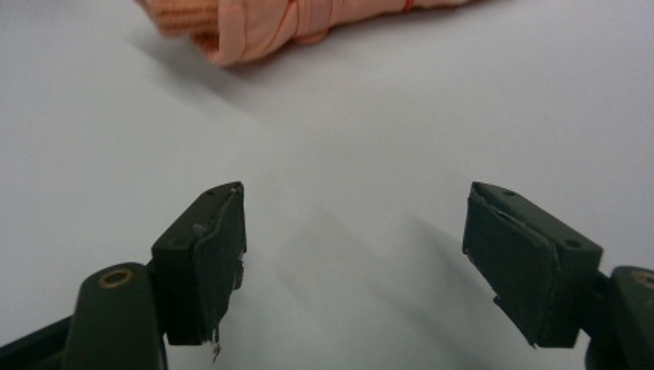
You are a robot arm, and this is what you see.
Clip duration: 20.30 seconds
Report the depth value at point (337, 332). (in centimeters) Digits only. 11.0
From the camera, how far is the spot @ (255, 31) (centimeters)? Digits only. 14.4
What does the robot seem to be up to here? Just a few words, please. Possibly reaching for a folded cloth
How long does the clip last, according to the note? The clip lasts 20.30 seconds.
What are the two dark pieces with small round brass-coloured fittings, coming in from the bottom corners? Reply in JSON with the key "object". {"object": "gripper fingers"}
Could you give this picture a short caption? Open gripper near peach-coloured fabric
